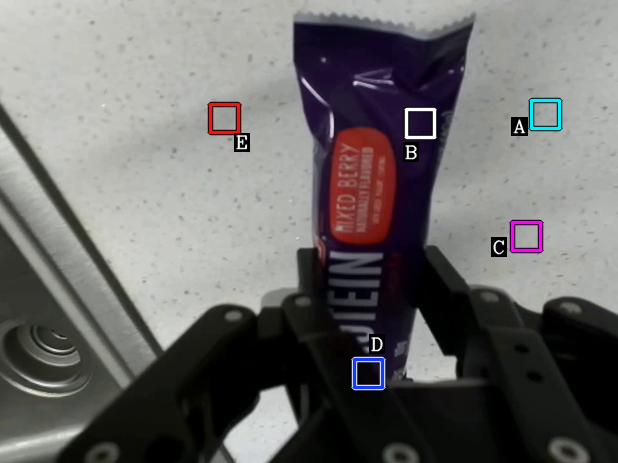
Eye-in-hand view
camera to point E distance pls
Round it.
Point E sits about 10 in away.
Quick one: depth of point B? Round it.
5 in.
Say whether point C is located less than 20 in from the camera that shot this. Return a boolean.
true
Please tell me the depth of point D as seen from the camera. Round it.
4 in.
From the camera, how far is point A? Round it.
That's 10 in.
